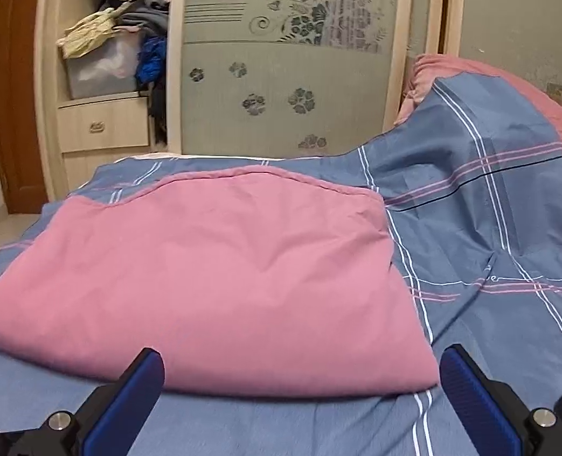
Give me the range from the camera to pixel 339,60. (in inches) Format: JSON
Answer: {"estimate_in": 40.5}
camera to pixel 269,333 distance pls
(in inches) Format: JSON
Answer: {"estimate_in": 11.0}
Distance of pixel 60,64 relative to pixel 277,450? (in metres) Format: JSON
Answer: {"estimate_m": 1.485}
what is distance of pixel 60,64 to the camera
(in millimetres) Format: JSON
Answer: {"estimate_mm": 1019}
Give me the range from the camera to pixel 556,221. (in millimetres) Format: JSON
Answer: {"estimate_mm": 553}
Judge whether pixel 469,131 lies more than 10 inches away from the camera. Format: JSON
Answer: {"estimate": true}
